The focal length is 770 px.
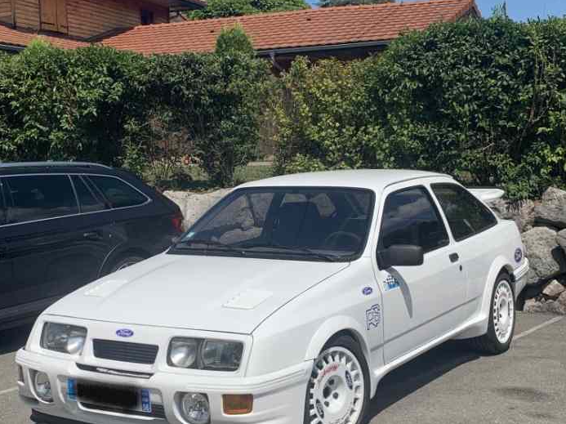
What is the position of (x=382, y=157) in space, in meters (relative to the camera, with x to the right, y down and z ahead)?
(1.31, -0.72, 10.10)

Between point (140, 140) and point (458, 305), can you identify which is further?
point (140, 140)

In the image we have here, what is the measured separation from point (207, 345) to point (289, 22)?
23054 mm

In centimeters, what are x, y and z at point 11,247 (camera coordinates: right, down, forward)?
(-243, 32, 691)

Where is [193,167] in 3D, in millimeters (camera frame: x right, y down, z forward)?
(-1370, -691, 11837)

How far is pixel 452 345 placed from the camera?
7034 mm

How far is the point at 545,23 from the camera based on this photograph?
916cm

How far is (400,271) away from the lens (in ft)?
17.3

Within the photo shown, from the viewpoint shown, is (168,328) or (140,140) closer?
(168,328)

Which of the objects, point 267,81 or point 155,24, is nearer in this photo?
point 267,81

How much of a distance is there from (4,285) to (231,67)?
5.37 metres

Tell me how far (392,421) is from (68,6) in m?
24.5

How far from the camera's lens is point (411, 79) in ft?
32.4

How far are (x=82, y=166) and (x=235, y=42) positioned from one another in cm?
1140

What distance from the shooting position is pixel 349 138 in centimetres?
1060

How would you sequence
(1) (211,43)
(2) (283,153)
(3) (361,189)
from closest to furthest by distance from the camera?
(3) (361,189)
(2) (283,153)
(1) (211,43)

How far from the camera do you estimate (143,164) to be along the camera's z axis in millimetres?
11807

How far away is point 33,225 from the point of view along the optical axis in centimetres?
716

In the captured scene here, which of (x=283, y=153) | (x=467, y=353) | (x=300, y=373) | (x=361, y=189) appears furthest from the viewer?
(x=283, y=153)

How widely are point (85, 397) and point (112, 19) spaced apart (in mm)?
26538

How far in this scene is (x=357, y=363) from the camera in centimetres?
469

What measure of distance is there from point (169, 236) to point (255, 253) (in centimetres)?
326

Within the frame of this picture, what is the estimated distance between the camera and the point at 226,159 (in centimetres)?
1136
